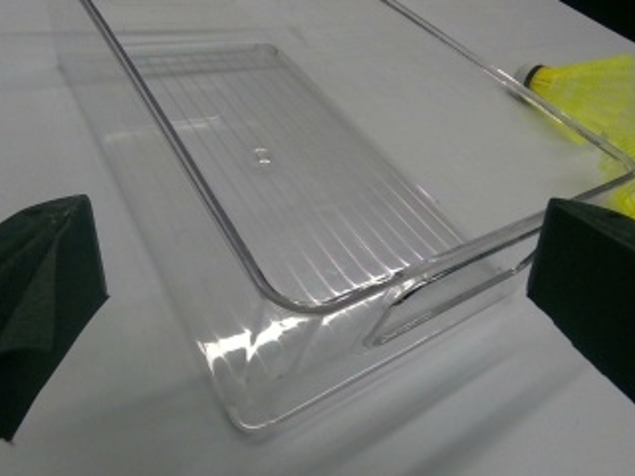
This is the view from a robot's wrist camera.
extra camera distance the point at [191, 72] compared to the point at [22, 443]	6.4 inches.
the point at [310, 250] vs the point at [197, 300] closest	The point at [197, 300].
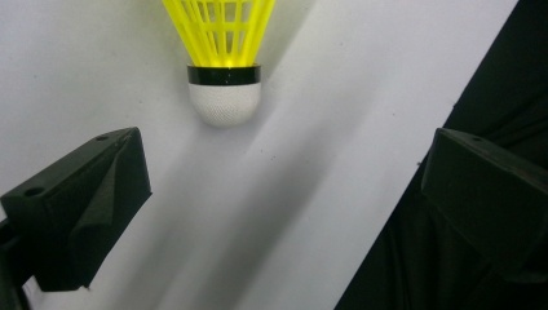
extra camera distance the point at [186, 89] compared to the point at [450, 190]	1.4 inches.
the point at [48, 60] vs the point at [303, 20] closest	The point at [48, 60].
